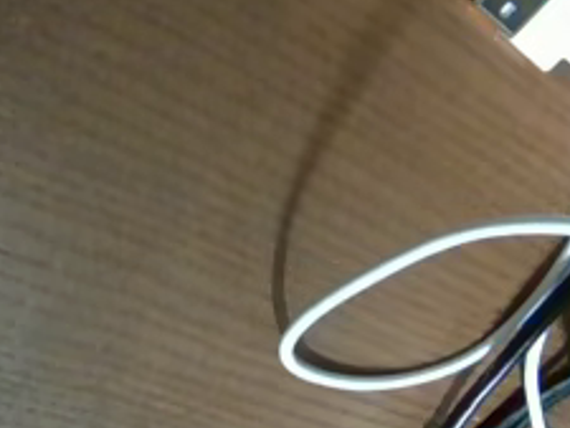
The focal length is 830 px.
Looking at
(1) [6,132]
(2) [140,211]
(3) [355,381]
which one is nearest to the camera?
(1) [6,132]

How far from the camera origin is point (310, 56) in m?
0.16

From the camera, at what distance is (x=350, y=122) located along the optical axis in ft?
0.56

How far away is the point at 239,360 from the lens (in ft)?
0.61

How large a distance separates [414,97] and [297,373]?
69mm

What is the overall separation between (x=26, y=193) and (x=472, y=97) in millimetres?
95

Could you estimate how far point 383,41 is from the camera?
0.16 m

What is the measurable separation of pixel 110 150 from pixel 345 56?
4.8 centimetres

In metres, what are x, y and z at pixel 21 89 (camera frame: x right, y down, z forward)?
(-0.044, -0.021, 0.133)

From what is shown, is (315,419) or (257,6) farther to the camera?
(315,419)

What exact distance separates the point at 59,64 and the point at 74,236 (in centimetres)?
3.4

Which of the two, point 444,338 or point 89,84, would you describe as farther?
point 444,338

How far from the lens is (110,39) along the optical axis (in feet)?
0.45

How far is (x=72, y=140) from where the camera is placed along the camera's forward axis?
141 millimetres

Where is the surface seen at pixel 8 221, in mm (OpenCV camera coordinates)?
(-50, 1, 143)

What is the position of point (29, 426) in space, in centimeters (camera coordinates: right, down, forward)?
(-5.4, 4.5, 16.7)

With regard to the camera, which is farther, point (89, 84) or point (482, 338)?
point (482, 338)

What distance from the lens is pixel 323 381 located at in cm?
20.1

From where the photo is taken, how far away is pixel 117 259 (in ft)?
0.52

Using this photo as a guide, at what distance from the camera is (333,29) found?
157mm

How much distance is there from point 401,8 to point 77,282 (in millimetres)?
80

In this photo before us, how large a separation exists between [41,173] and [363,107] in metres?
0.07

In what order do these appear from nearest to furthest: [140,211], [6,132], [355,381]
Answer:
[6,132], [140,211], [355,381]
